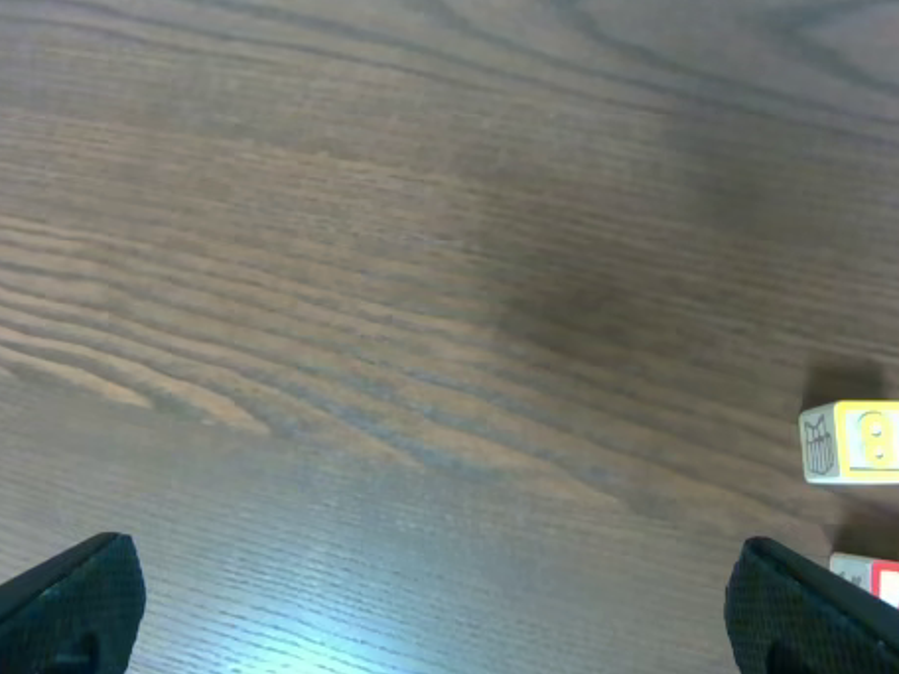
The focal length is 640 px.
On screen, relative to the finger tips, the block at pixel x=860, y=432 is higher.
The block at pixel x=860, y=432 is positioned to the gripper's right.
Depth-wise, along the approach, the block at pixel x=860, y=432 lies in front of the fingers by 5 inches.
